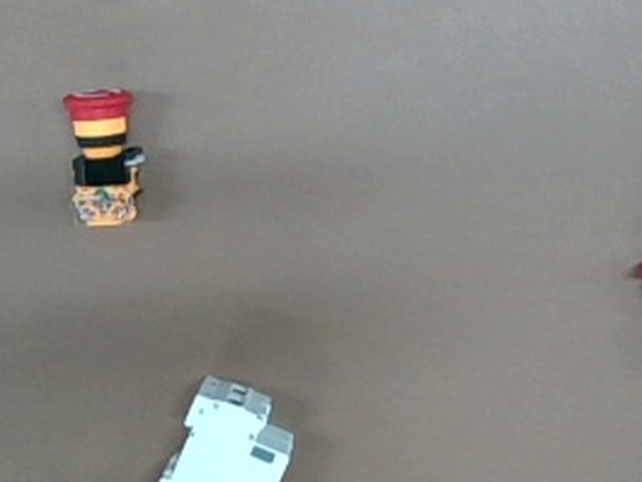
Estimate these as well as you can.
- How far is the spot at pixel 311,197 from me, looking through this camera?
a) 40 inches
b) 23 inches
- b) 23 inches
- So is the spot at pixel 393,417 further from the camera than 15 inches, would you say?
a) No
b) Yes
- b) Yes
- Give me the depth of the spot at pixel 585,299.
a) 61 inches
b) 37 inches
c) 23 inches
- c) 23 inches
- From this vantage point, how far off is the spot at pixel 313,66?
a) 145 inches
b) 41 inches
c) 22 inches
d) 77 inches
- c) 22 inches
